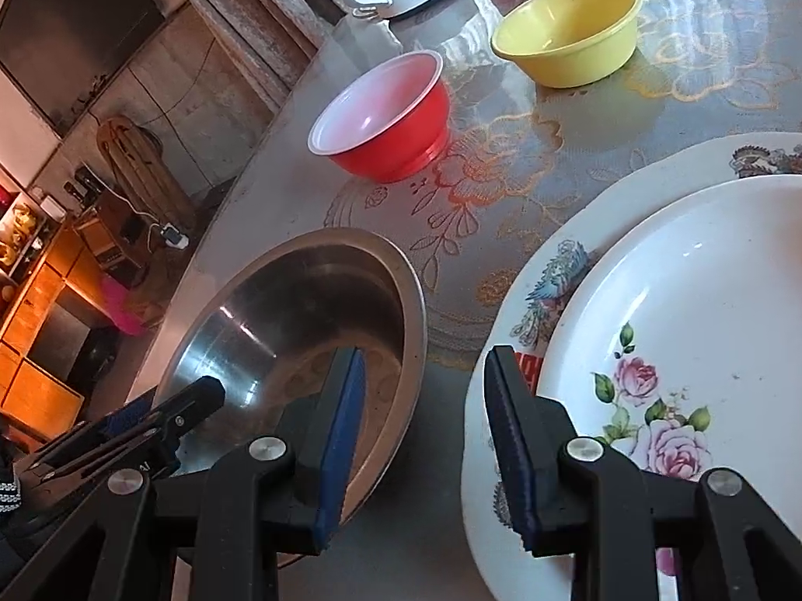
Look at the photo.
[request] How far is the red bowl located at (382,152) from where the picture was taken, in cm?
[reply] Around 30.8 centimetres.
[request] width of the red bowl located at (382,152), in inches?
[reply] Around 3.4 inches.
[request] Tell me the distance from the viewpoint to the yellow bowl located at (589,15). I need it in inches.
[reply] Around 12.9 inches.
